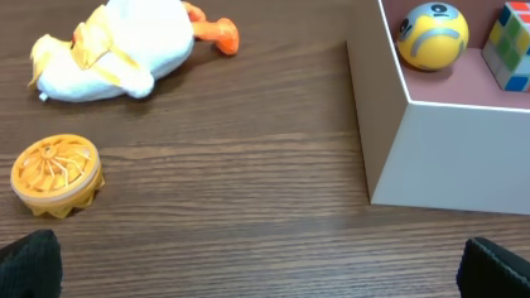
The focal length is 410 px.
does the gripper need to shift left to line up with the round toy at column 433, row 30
no

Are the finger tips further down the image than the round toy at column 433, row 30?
yes

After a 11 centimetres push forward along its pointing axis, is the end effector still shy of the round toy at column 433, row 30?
yes

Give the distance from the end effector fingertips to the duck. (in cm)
24.2

